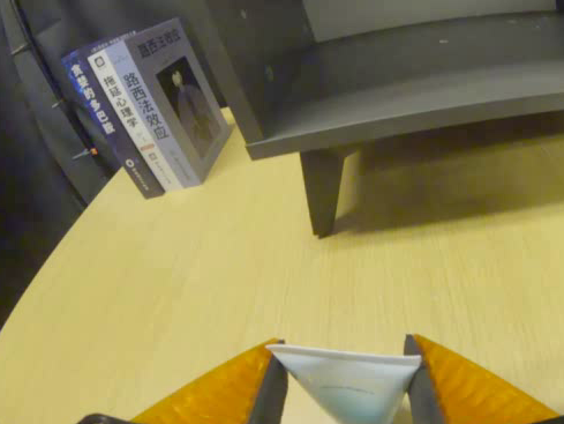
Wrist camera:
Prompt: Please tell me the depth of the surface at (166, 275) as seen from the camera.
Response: 0.399 m

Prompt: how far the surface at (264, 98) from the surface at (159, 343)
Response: 0.262 m

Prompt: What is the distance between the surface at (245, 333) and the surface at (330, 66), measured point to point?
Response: 0.306 m

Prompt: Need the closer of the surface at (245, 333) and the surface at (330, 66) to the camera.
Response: The surface at (245, 333)

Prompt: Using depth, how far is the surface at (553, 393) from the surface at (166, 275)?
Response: 0.376 m

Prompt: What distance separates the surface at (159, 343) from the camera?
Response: 0.321 m

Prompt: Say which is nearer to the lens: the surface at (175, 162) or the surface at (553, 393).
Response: The surface at (553, 393)

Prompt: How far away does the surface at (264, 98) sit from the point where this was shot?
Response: 0.279 m

